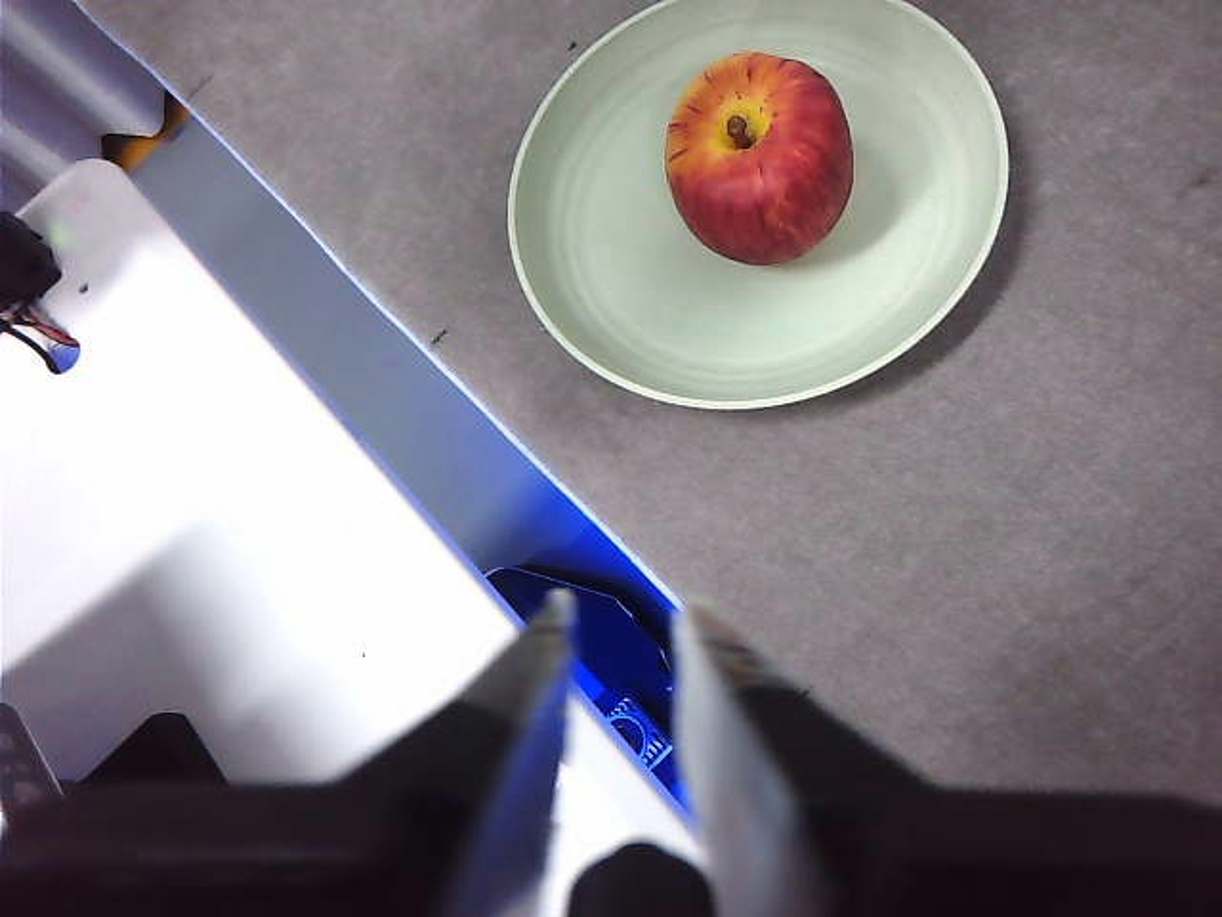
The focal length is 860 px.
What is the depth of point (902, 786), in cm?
7.8
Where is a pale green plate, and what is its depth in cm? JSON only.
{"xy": [684, 325], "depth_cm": 36.1}
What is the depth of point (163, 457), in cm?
41.7
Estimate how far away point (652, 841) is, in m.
0.312
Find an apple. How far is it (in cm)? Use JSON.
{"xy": [757, 132], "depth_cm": 30.9}
